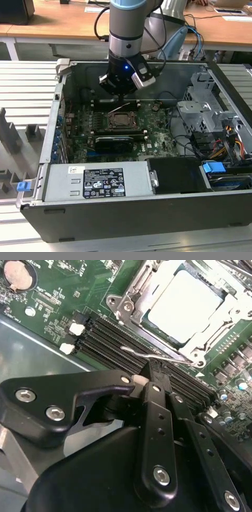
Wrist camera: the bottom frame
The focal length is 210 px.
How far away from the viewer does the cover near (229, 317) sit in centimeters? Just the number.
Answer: 15.7
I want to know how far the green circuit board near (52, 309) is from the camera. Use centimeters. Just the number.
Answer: 17.4
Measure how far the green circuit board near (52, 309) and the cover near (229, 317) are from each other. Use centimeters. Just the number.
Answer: 14.2
